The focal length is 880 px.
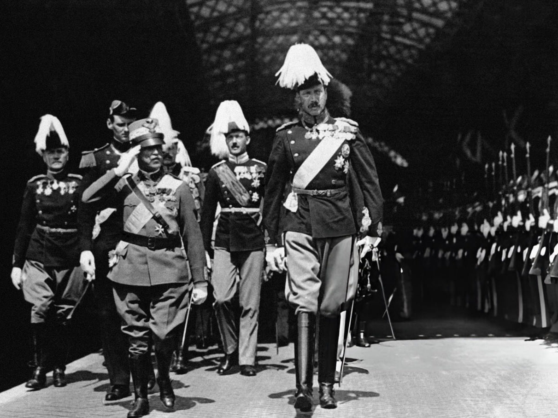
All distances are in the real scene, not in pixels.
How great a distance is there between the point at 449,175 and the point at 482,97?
1206mm

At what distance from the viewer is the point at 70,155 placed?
830 centimetres

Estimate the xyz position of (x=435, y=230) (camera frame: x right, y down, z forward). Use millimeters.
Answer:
(1951, 273, 10974)

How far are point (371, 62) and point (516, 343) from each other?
12.7 feet

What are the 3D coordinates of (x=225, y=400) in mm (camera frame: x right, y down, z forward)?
(-349, 1243, 5681)

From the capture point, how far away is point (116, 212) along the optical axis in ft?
19.4

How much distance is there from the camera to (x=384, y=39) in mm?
10540

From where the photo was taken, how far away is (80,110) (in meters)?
8.38

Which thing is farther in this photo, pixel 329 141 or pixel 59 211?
pixel 59 211

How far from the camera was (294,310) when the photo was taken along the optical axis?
5.36 m

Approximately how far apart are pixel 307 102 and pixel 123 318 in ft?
5.76

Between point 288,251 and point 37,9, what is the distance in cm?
388

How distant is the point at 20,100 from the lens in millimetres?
7677

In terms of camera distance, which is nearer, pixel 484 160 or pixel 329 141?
pixel 329 141

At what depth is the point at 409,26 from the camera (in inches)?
408

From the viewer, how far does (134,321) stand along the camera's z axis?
5315mm

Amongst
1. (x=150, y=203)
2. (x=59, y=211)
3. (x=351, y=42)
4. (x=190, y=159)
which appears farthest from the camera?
(x=351, y=42)

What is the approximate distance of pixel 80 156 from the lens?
27.5 feet

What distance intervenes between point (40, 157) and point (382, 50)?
14.9ft

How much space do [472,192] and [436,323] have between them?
6.39 feet

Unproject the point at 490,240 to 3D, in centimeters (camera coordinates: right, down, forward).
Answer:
(274, 41, 1138)

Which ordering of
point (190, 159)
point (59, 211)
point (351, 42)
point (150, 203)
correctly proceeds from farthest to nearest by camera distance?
point (351, 42)
point (190, 159)
point (59, 211)
point (150, 203)

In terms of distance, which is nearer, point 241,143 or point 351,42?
point 241,143
